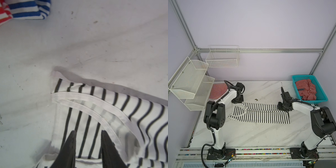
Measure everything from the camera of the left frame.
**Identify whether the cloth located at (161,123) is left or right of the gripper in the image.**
right

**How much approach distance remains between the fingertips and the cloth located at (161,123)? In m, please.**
around 0.05 m

